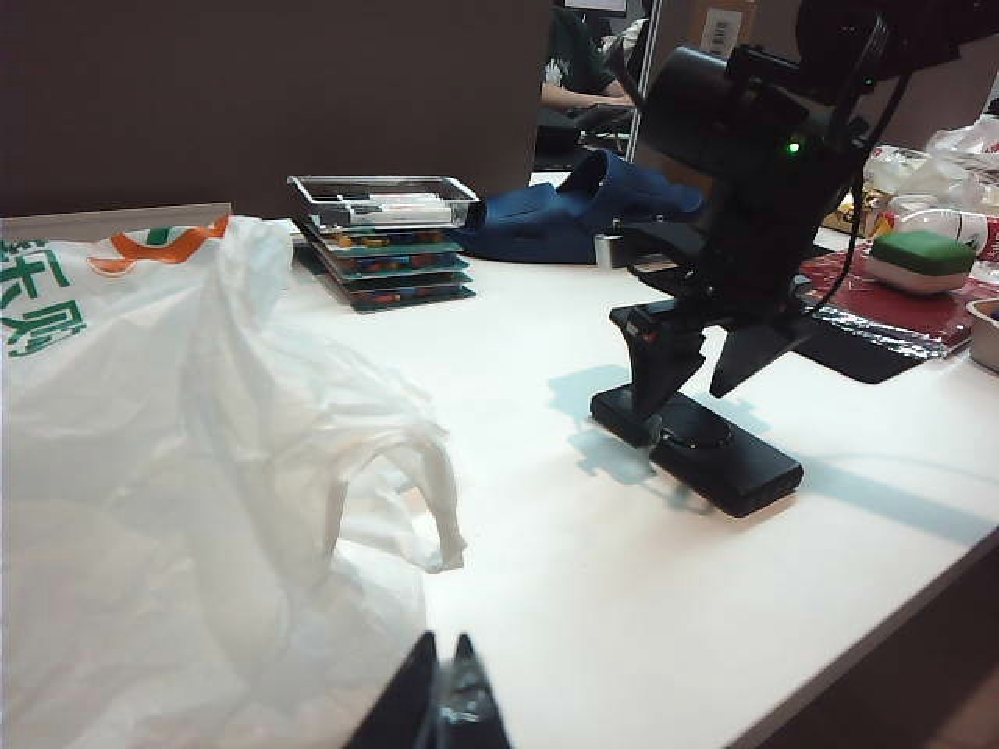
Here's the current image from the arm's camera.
(1) How far must the arm move sideways so the gripper is aligned with the bag at pixel (188, 468)? A rough figure will do. Say it as you would aloud.
Solution: one hundred six millimetres left
(2) Tell me how much farther the gripper must advance to line up with the power bank at pixel (709, 445). A rough figure will do. Say it as you would aloud.
Solution: three hundred twenty-nine millimetres
(3) The bag at pixel (188, 468) — how far ahead of the fingertips along the approach axis? A rough figure will do. Say it as you would aloud.
Solution: one hundred thirty-eight millimetres
(4) how far left-right is the power bank at pixel (709, 445) relative to the hand
A rough figure will do. Say it as you would aloud.
Solution: one hundred thirty-eight millimetres right
